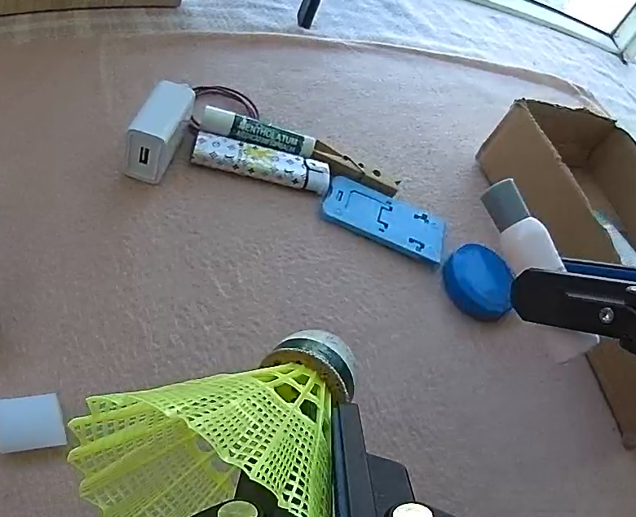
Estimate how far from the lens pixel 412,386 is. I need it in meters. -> 0.246 m
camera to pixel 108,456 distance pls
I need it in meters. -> 0.108 m
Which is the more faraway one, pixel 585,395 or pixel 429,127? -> Pixel 429,127
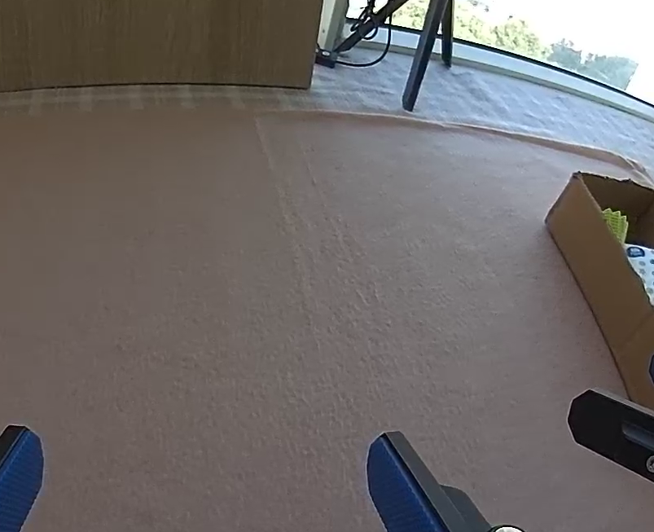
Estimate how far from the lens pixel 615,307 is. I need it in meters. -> 0.380 m
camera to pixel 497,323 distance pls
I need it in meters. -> 0.364 m
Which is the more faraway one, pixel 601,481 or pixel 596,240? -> Pixel 596,240
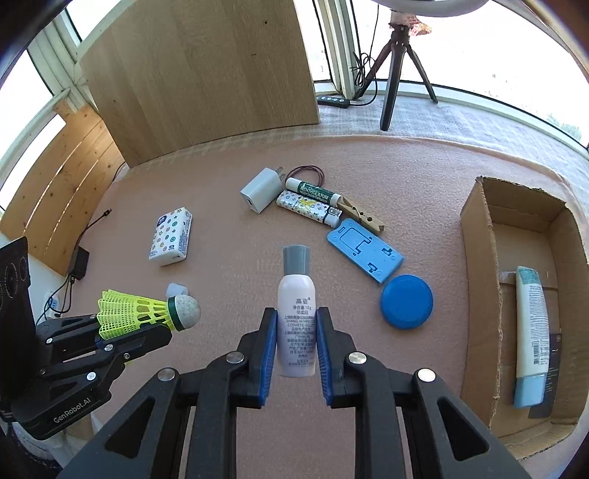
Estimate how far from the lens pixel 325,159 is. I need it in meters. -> 0.302 m
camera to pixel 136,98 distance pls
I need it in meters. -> 0.327 m
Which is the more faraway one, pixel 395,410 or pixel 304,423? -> Pixel 304,423
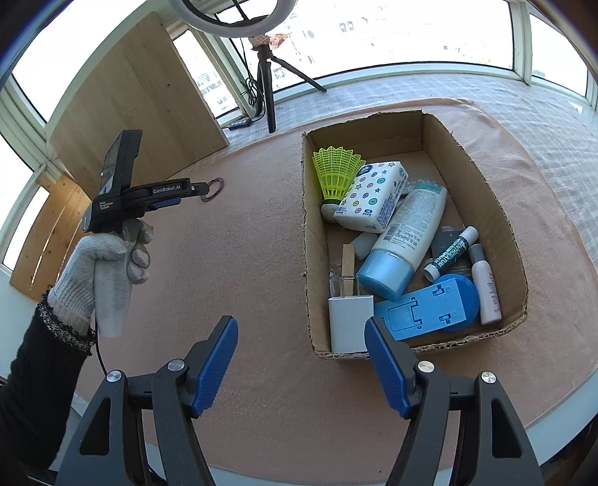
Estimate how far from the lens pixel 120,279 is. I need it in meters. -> 0.209 m
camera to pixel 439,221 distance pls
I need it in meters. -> 0.194 m
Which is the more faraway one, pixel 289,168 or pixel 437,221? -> Pixel 289,168
